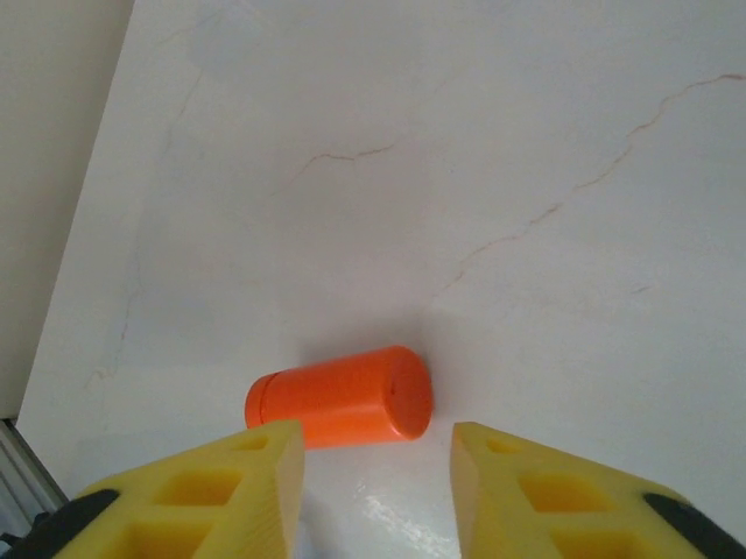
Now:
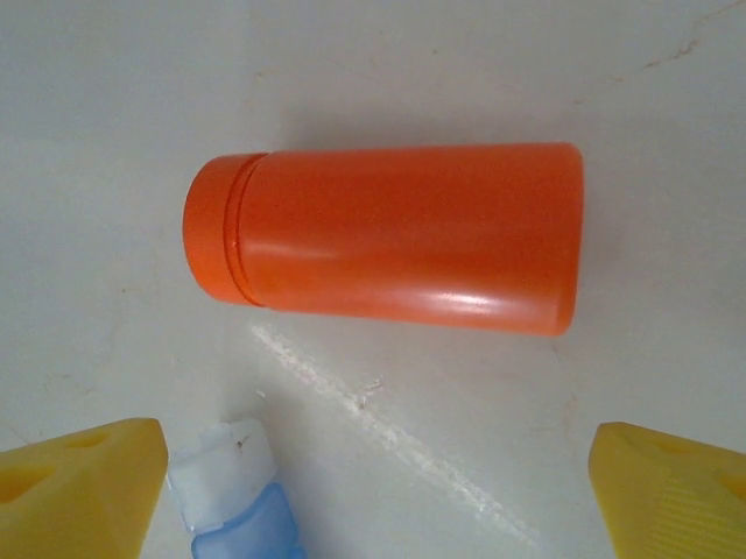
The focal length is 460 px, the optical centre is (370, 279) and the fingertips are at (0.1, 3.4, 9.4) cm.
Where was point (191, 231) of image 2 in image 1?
[248, 418]
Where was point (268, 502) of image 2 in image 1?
out of view
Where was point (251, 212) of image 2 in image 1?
[270, 406]
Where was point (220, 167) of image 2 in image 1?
[258, 384]
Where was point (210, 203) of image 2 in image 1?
[254, 404]
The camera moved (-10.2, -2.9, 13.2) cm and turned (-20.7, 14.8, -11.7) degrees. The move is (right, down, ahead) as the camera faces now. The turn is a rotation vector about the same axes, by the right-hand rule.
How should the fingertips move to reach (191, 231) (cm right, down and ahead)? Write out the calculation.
Match in image 1: (248, 418)
Lens distortion: small
Without the rotation = (248, 418) rotated by (20.7, -14.8, 11.7) degrees = (103, 211)
Parallax in x = 103 - 191 = -88 px
Pixels from centre = 103 - 370 = -267 px
Depth = (focal length · move right - pixels from centre · move ahead) / parallax = (460 · (-10.2) - (-267) · 13.2) / (-88) = (-4692 - (-3524.4)) / (-88) = -1167.6 / (-88) = 13.3 cm
Right of the camera = (x - centre x) · depth / focal length = (191 - 370) · 13.3 / 460 = -5.2 cm
Down from the camera = (y - centre y) · depth / focal length = (231 - 279) · 13.3 / 460 = -1.4 cm
From the fingertips = (right, down, depth) - fingertips = (-5.2, -1.4, 13.3) - (0.1, 3.4, 9.4) = (-5.3, -4.8, 3.9) cm
Between the fingers? no
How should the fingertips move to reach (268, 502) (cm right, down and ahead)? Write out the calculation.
Match in image 1: out of view, so can't triangulate
Estimated depth ≈ 17.7 cm
Right of the camera = (x - centre x) · depth / focal length = (268 - 370) · 17.7 / 460 = -3.9 cm
Down from the camera = (y - centre y) · depth / focal length = (502 - 279) · 17.7 / 460 = 8.6 cm
From the fingertips = (right, down, depth) - fingertips = (-3.9, 8.6, 17.7) - (0.1, 3.4, 9.4) = (-4.0, 5.2, 8.3) cm
Between the fingers? no
